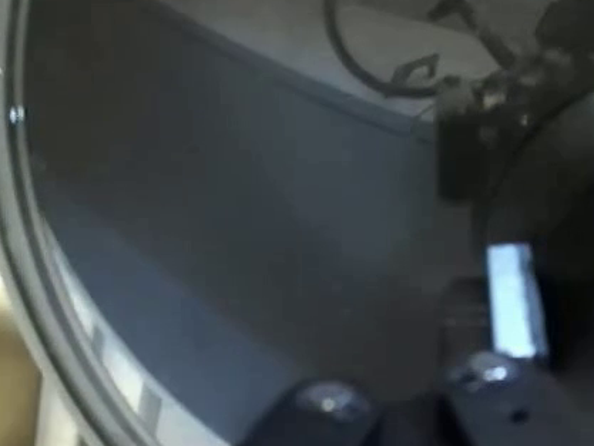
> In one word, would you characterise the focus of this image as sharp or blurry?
Blurry
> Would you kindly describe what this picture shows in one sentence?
The picture shows a broad dark grey surface bordered by a curved, pale rim on the left, with dark mechanical-looking parts and a bright bluish-white rectangular patch on the right.
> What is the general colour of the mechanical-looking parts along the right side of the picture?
Black or very dark
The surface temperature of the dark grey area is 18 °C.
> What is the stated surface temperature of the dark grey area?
18 °C
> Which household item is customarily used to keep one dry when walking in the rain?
An umbrella
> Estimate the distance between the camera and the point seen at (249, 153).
0.208 m
